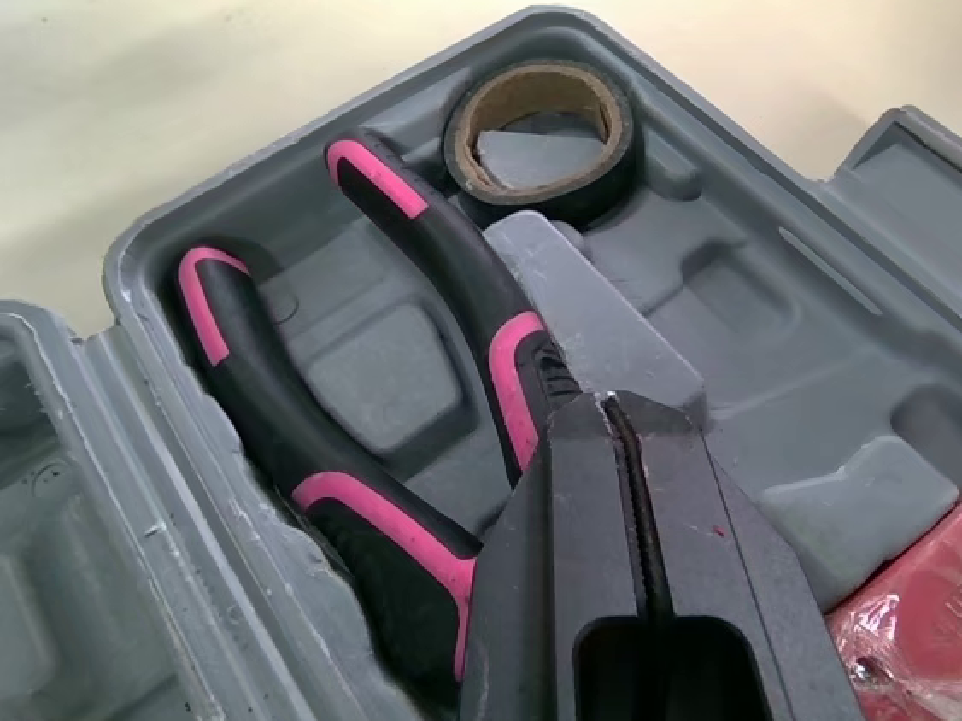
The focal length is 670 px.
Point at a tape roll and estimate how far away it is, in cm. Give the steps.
Location: (559, 87)
Edge pixels: (447, 130), (635, 151)
Size in pixels = sqrt((635 - 447)^2 + (151 - 130)^2) = 189 px
True size ≈ 4.1 cm
Distance from the camera = focal length * true size / size in pixels = 670 * 4.1 / 189 = 14.5 cm
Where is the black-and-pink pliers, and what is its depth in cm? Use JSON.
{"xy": [407, 556], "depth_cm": 10.0}
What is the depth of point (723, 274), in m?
0.130
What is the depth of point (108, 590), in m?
0.107
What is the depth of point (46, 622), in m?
0.106
